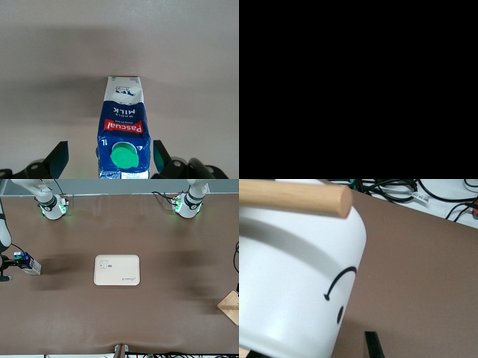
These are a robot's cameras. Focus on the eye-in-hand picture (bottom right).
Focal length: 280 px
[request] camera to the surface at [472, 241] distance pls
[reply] Approx. 48.8 cm
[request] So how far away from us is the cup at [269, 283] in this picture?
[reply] Approx. 11.2 cm
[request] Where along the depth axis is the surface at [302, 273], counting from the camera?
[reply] Approx. 11.9 cm
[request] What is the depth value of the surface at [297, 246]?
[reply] Approx. 12.0 cm
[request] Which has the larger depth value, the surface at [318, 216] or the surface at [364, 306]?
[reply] The surface at [364, 306]
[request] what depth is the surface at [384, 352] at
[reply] Approx. 39.8 cm
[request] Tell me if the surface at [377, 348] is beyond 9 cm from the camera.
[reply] Yes
